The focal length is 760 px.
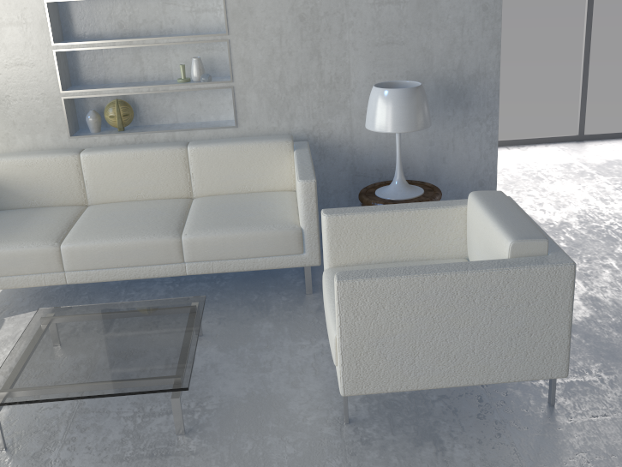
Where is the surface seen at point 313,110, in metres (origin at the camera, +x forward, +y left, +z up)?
(4.29, -0.01, 0.69)

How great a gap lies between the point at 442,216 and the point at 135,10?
2236mm

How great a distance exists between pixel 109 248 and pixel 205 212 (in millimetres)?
520

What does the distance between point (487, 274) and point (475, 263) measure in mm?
63

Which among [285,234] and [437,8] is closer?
[285,234]

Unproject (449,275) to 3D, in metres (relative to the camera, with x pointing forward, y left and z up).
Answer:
(2.46, -0.45, -0.14)

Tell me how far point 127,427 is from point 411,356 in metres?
1.08

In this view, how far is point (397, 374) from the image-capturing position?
258 centimetres

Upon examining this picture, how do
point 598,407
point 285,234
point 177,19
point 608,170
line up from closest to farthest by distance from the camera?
point 598,407, point 285,234, point 177,19, point 608,170

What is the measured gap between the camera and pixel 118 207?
13.3 ft

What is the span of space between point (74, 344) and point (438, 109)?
2393 millimetres

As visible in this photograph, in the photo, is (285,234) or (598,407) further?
(285,234)

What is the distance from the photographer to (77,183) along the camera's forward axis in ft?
13.5

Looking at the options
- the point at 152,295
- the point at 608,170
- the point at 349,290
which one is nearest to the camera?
the point at 349,290

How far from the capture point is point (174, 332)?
10.1ft

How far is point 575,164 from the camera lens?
567 cm

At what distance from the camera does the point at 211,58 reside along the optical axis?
14.3ft

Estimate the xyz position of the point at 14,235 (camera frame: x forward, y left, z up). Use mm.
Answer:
(3715, 1429, -9)

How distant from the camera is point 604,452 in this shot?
2.47 meters

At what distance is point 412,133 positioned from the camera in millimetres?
4358

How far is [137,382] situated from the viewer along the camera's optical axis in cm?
271

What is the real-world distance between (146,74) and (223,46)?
466 mm

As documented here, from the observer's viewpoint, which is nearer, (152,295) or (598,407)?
(598,407)
